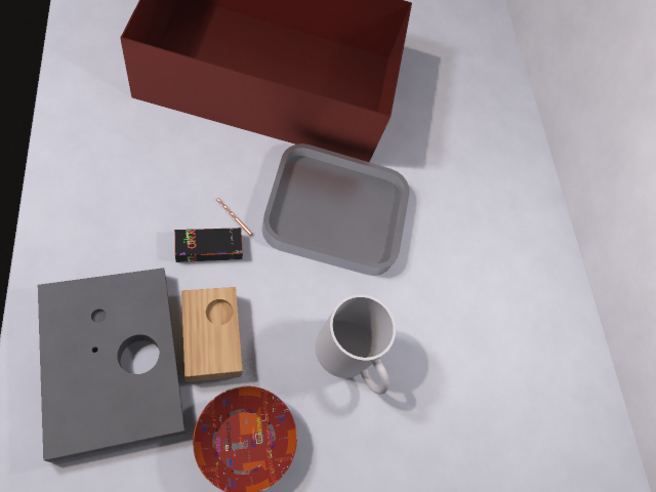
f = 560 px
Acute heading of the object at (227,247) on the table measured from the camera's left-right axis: 7°
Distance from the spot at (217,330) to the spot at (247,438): 0.132 m
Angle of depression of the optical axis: 63°
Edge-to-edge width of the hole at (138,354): 0.047 m
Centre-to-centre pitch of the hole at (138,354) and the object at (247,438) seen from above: 0.160 m
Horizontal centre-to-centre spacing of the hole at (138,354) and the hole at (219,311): 0.105 m
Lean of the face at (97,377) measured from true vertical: 90°
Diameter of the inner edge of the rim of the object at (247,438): 0.114 m
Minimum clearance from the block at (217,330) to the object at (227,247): 0.051 m
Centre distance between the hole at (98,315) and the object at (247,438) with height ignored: 0.227 m
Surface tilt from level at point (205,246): 0°
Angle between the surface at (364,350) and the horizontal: 0°
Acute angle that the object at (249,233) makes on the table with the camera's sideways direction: 46°
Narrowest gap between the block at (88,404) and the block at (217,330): 0.008 m
